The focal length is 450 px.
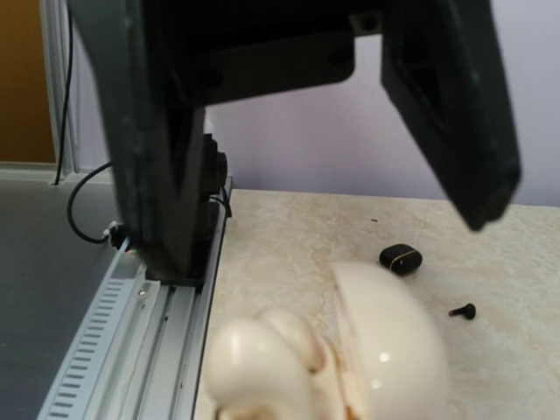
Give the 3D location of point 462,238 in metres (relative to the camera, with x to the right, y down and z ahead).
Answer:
(0.281, 0.042, 0.641)

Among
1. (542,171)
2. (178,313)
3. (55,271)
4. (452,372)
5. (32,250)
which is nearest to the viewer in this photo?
(452,372)

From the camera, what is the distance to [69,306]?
0.454 meters

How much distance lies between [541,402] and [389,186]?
49.2 cm

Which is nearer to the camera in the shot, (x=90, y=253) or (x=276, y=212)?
(x=90, y=253)

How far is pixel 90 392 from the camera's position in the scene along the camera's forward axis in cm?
35.7

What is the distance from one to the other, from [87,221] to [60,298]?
180 millimetres

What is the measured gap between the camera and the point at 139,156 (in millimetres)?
66

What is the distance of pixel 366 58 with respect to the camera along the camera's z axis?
0.695m

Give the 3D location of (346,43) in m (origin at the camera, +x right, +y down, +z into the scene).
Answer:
(0.021, -0.049, 0.124)

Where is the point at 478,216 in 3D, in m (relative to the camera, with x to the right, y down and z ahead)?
(0.035, 0.001, 0.073)

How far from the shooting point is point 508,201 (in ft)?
0.217

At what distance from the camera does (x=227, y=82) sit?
0.131 m

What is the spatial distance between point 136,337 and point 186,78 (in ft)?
1.197

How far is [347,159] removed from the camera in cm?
77.8

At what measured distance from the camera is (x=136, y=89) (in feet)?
0.228

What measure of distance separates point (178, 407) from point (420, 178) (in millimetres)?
604

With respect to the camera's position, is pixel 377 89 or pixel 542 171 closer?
pixel 377 89

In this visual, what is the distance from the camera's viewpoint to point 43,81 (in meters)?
0.699

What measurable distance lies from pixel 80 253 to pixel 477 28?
560mm

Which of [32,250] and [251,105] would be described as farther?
[251,105]

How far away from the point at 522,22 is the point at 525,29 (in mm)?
13

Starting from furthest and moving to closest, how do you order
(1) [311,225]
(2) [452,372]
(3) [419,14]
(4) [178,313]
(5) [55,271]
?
(1) [311,225] → (5) [55,271] → (4) [178,313] → (2) [452,372] → (3) [419,14]
